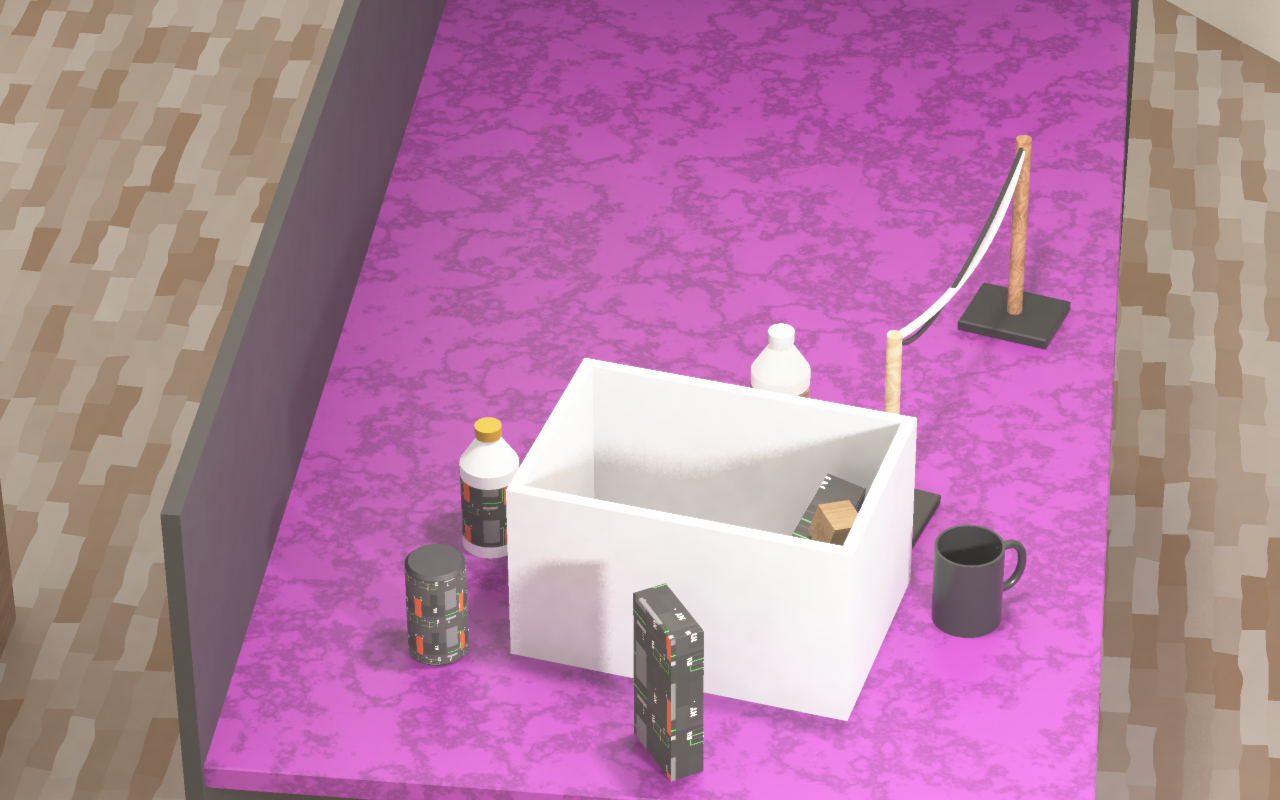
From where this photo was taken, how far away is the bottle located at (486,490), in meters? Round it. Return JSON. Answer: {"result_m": 4.6}
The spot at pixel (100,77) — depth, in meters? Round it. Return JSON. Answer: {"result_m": 7.2}
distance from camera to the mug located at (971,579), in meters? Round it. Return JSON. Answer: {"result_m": 4.5}
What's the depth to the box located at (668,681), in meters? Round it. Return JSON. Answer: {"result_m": 4.3}
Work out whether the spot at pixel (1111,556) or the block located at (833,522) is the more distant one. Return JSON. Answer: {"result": "spot at pixel (1111,556)"}
